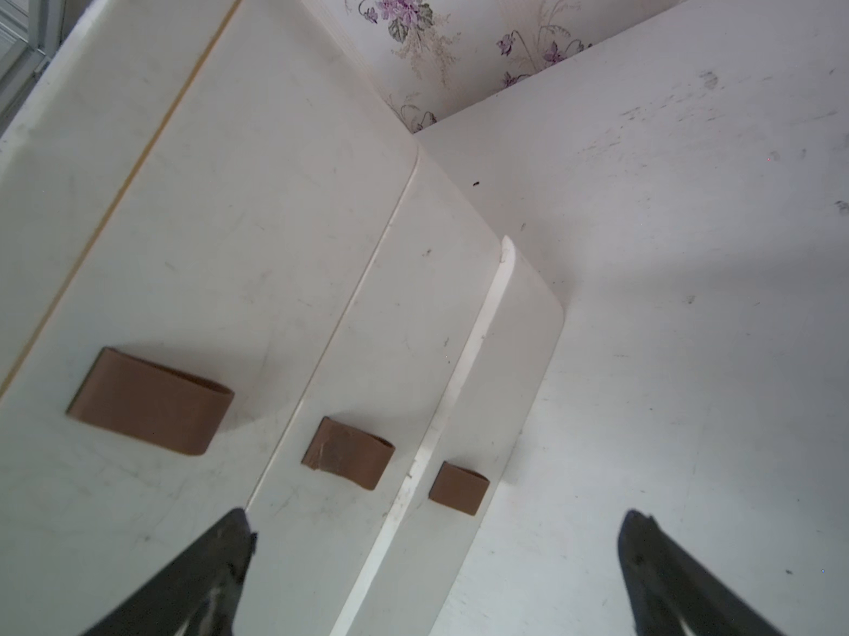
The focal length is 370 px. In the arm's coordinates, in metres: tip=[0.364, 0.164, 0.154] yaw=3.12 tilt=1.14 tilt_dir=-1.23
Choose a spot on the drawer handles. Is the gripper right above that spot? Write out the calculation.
Drawer handles: at (347, 451)
Where the gripper would land: (601, 551)
Error right in the picture ~ -0.065 m
Error up in the picture ~ 0.033 m
Picture right, in the arm's axes = (cos(yaw), sin(yaw)) = (cos(3.12), sin(3.12)) = (-1.000, 0.022)
Picture up, in the arm's axes = (-sin(yaw), cos(yaw)) = (-0.022, -1.000)
Move = error right * picture right + error up * picture up = -0.065 * (-1.000, 0.022) + 0.033 * (-0.022, -1.000) = (0.064, -0.034) m
Goal = tip + move = (0.364, 0.164) + (0.064, -0.034) = (0.428, 0.130) m
Distance to move = sqrt(0.064**2 + (-0.034)**2) = 0.072 m
Lined up (within 0.02 m)? 0.072 >= 0.02, so no
